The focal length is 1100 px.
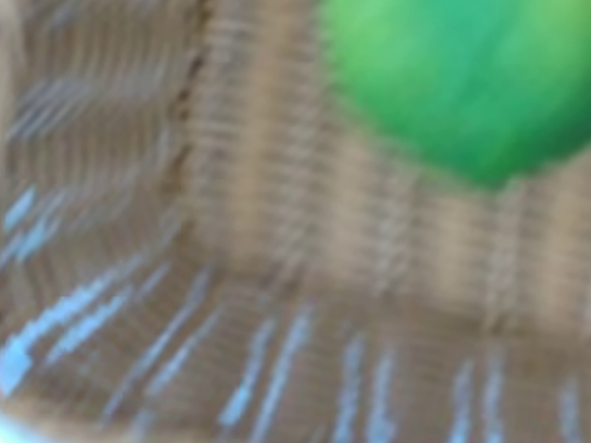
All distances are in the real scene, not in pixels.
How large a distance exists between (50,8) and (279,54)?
0.200ft

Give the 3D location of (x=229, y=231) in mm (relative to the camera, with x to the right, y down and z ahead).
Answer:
(-16, 2, 270)

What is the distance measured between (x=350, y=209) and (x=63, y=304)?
0.231 ft

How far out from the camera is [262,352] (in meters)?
0.25

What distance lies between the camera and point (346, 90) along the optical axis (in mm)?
233

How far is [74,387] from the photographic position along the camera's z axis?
0.23m

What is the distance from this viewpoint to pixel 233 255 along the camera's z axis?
0.890 feet

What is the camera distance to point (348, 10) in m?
0.23

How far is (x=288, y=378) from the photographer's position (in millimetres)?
244

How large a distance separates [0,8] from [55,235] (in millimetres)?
51

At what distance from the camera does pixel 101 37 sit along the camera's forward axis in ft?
0.77

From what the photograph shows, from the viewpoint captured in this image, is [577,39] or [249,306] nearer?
[577,39]

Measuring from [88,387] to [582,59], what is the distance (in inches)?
4.70

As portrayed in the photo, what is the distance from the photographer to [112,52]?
0.24 m

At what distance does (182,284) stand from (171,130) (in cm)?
3.7

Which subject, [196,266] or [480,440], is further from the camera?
[196,266]

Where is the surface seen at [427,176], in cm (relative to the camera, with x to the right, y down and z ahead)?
(3.1, -1.1, 26.1)

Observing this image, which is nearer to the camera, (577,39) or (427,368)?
(577,39)

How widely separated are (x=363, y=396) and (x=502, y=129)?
2.63 inches

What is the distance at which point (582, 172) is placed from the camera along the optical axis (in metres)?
0.26

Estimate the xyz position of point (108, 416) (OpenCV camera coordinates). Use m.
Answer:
(-0.037, 0.039, 0.228)
